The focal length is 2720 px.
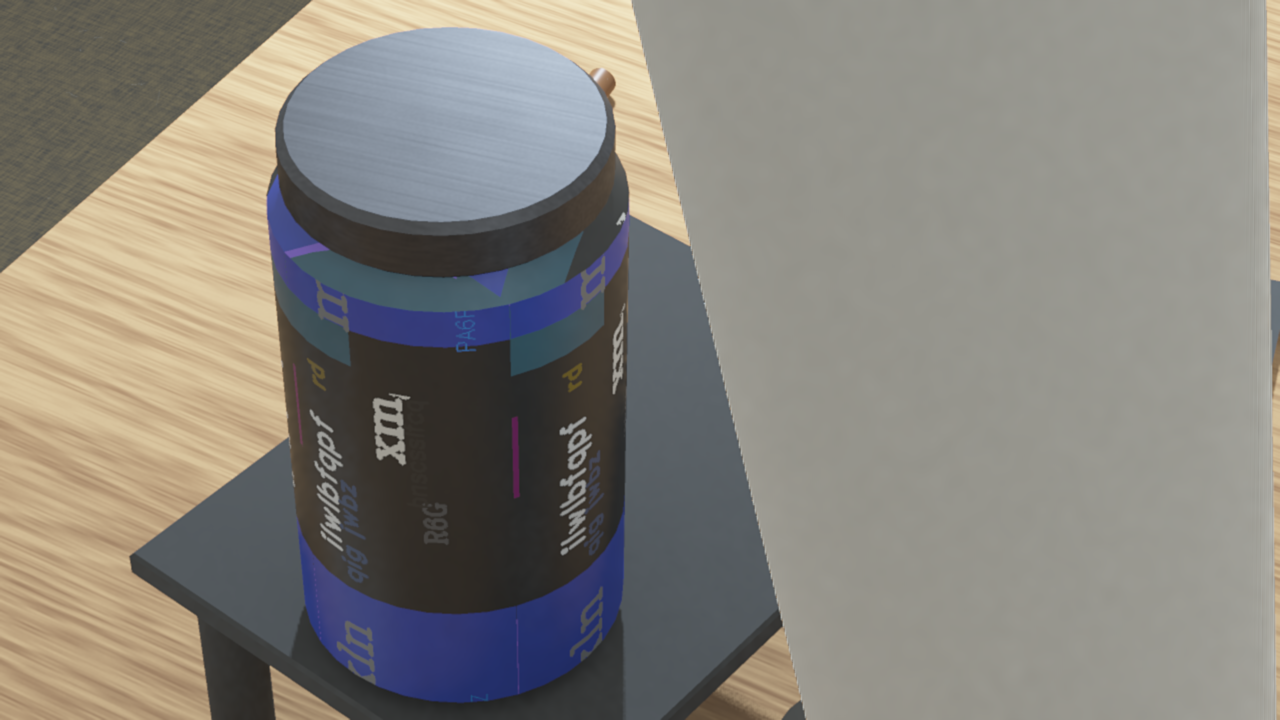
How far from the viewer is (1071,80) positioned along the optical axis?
32.0 cm

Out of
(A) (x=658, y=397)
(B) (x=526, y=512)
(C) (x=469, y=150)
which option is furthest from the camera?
(A) (x=658, y=397)

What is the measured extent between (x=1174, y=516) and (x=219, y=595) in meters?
0.348

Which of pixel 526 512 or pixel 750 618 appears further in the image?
pixel 750 618

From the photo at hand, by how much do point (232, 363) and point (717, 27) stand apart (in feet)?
1.816

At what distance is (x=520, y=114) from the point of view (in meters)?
0.585

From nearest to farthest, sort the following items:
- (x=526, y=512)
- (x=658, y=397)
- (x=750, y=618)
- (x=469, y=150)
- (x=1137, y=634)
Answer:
(x=1137, y=634), (x=469, y=150), (x=526, y=512), (x=750, y=618), (x=658, y=397)

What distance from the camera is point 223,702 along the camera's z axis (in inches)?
28.66

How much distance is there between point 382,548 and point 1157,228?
0.307m

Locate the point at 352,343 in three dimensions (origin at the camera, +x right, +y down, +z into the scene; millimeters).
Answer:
(-61, -4, 579)

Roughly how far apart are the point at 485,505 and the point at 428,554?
0.066 ft

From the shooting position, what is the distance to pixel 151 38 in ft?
8.162

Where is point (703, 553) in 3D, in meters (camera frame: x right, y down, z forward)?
(0.016, 0.049, 0.696)

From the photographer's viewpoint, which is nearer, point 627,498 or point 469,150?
point 469,150

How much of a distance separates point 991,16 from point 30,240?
6.686 ft

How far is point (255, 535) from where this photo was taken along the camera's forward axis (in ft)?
2.290

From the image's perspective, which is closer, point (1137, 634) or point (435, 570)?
point (1137, 634)

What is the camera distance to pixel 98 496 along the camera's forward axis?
81.2 cm

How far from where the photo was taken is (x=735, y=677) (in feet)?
2.502

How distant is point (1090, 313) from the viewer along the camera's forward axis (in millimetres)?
350

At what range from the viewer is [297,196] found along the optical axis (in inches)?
22.48

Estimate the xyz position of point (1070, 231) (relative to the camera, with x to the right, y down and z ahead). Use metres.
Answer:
(0.053, -0.016, 0.338)

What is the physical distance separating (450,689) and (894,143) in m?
0.347
